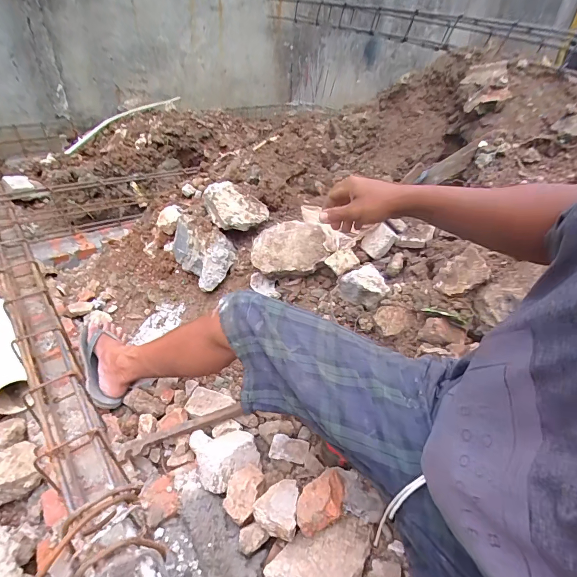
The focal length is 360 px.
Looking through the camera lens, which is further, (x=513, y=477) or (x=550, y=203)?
(x=550, y=203)

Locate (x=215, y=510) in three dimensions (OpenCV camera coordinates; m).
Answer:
(-0.131, 0.396, 0.640)

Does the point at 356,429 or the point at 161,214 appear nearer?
the point at 356,429

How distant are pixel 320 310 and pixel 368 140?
0.53 meters

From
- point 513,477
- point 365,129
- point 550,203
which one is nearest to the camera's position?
point 513,477

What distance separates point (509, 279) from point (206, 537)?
2.425 ft

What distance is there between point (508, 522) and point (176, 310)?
0.93m

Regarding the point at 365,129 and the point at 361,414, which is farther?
the point at 365,129

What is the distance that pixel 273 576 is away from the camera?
0.53 m

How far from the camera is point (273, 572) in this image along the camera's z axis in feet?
1.76

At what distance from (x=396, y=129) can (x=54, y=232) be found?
1337mm

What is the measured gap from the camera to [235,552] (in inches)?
23.31

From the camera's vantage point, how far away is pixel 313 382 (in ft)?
1.69

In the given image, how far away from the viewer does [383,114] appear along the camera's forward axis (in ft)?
3.52

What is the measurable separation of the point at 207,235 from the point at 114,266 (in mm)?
398

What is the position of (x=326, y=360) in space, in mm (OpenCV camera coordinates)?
(57, 108, 543)

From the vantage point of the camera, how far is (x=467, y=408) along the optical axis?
0.30 m

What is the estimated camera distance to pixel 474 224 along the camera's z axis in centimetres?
46.9

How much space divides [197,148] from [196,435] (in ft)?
4.58

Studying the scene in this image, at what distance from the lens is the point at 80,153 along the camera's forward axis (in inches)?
65.09

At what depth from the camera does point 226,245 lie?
99.3 cm

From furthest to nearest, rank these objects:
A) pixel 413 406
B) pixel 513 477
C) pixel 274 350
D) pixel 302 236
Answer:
pixel 302 236 → pixel 274 350 → pixel 413 406 → pixel 513 477

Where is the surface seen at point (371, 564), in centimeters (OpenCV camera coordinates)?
(12.7, 42.3, 54.9)
